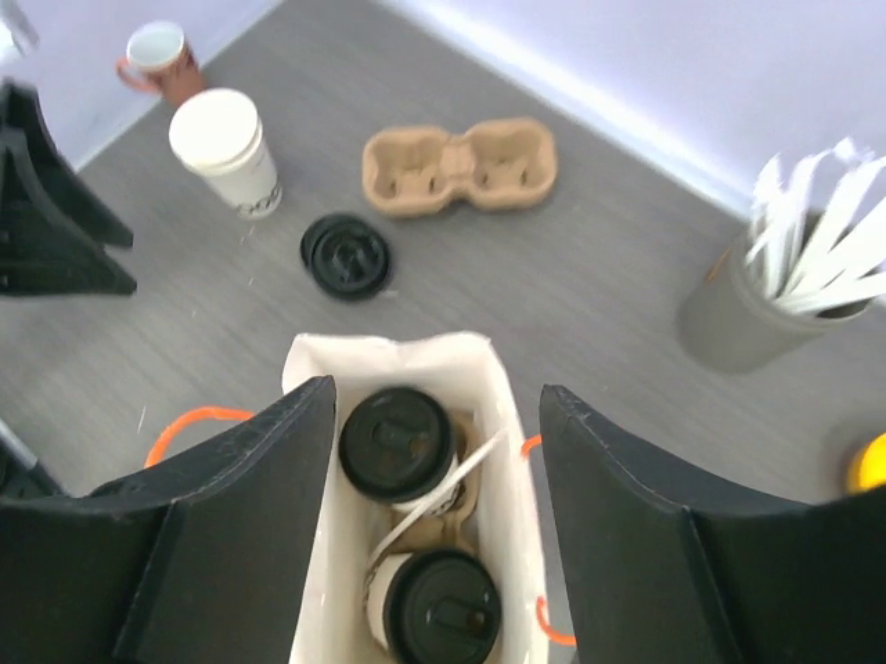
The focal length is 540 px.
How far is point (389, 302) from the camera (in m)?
0.608
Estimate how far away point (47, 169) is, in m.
0.377
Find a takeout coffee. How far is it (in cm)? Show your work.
Pixel: (398, 436)
Edges: (354, 485), (441, 405)
Span in pixels = sqrt((441 - 354)^2 + (485 - 405)^2) = 118 px
True span ≈ 8.4 cm
Depth = focal length * true span / span in pixels = 540 * 8.4 / 118 = 38.4 cm
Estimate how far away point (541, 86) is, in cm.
70.3
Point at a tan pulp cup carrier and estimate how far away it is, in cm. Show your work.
Pixel: (500, 166)
Edges: (363, 175), (555, 160)
Span in pixels = sqrt((555 - 363)^2 + (175 - 160)^2) = 193 px
True span ≈ 21.2 cm
Depth = focal length * true span / span in pixels = 540 * 21.2 / 193 = 59.3 cm
